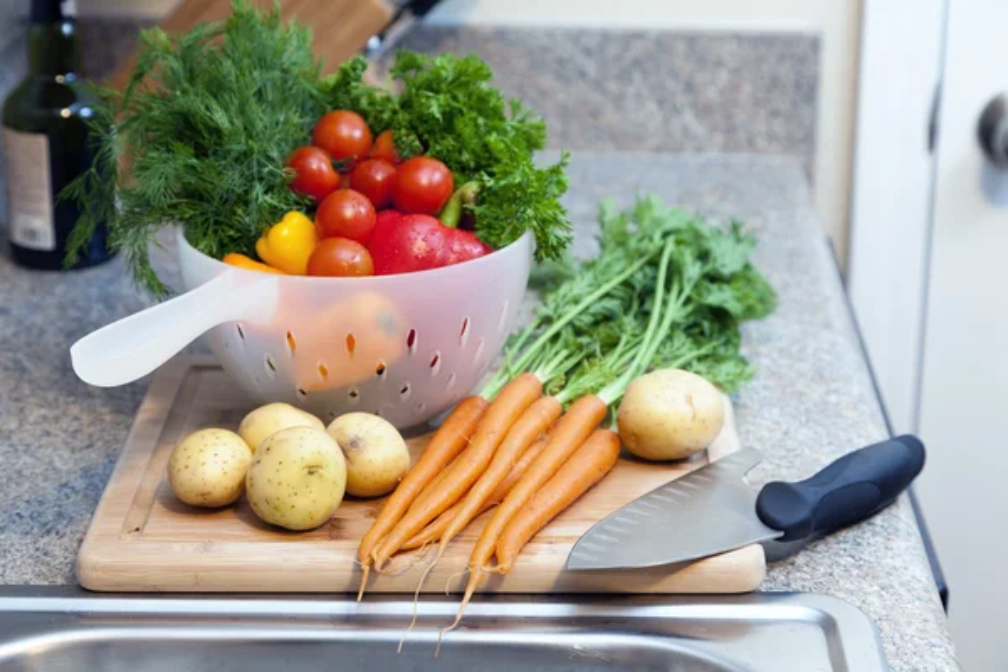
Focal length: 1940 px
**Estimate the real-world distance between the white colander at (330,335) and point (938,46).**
0.9 metres.

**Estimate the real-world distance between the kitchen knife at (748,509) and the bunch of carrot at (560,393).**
0.2 metres.

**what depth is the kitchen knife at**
1.2 metres.

